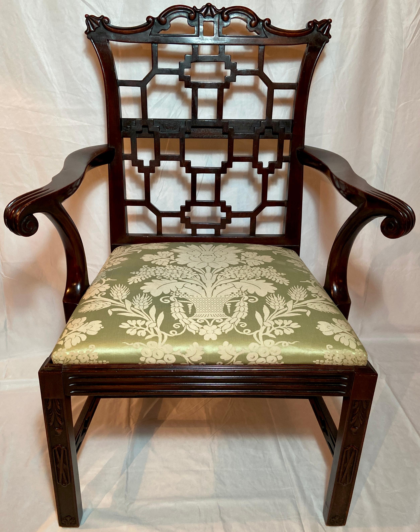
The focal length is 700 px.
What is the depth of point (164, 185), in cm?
174.8
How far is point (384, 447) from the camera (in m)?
1.612
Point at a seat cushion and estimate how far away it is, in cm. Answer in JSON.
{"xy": [207, 310], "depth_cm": 129.4}
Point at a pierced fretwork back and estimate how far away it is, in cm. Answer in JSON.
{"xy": [207, 127], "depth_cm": 160.3}
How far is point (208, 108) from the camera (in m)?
1.686
